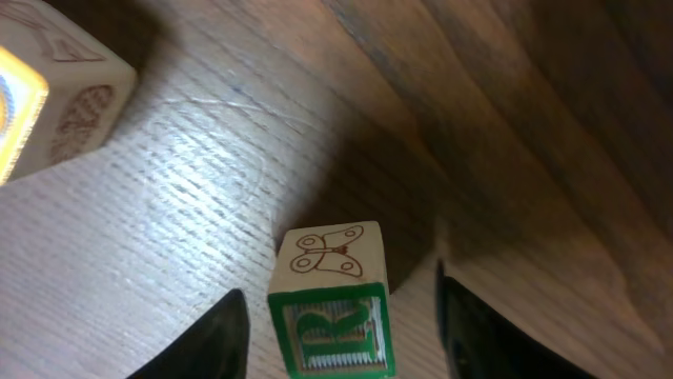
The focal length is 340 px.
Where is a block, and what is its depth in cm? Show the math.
Location: (328, 285)
Opposite edges: (270, 309), (387, 298)
Size in pixels = sqrt((387 - 270)^2 + (309 - 298)^2) = 118 px
Physical size ≈ 2.8 cm
Depth = focal length * physical size / size in pixels = 340 * 2.8 / 118 = 8.1 cm
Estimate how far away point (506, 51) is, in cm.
8.5
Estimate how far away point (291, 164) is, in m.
0.098
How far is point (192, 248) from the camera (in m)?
0.110
